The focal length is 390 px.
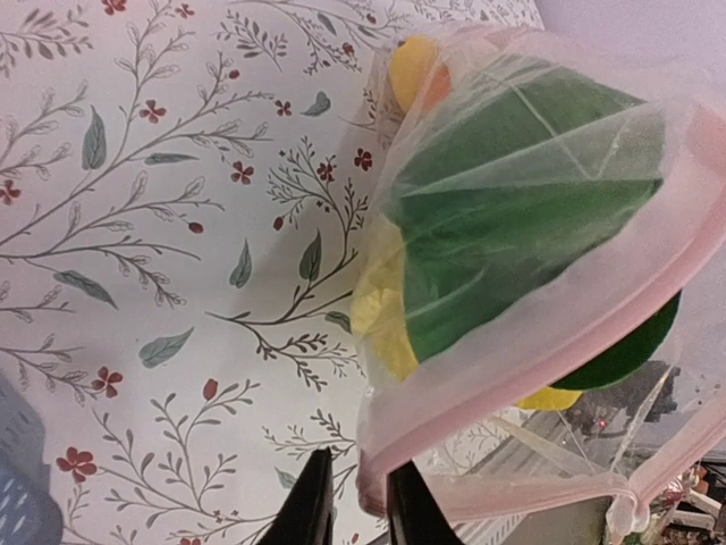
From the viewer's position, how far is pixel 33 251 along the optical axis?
13.5 centimetres

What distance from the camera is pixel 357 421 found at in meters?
0.242

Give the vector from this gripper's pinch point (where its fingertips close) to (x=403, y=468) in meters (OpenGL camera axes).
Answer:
(0.010, 0.007, 0.015)

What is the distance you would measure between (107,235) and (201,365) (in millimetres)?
81

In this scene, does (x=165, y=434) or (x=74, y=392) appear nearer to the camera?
(x=74, y=392)

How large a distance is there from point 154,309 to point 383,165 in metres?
0.185

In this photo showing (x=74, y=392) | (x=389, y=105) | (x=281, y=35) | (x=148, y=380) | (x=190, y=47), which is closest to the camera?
(x=74, y=392)

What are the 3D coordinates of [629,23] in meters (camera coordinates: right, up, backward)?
(0.519, 0.469, -0.515)

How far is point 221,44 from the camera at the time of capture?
0.203 m

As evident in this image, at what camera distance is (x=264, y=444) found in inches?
7.90

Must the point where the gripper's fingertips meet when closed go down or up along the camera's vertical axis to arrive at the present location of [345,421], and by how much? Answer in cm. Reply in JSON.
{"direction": "down", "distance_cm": 4.8}

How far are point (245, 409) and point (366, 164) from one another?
0.180 m

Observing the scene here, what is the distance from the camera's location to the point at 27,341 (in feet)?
0.426

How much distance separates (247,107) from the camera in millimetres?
213

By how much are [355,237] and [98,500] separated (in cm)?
22.0

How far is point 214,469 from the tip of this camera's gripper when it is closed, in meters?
0.130

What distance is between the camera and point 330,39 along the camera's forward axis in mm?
258

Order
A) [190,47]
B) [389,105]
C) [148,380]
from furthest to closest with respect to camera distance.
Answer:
[389,105] > [190,47] > [148,380]

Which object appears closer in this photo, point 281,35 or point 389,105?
point 281,35

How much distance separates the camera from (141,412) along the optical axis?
6.34 inches

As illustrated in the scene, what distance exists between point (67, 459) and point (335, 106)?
0.878 feet

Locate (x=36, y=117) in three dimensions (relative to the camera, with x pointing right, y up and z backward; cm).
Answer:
(-16.0, 7.5, -13.6)

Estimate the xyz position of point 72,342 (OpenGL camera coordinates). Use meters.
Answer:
(-0.134, -0.035, -0.144)

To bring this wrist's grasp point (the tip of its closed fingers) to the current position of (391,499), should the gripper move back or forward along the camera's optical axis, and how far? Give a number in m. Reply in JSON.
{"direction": "back", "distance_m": 0.025}

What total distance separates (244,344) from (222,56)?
0.172 m

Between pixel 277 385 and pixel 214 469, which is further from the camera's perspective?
pixel 277 385

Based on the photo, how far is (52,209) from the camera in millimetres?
142
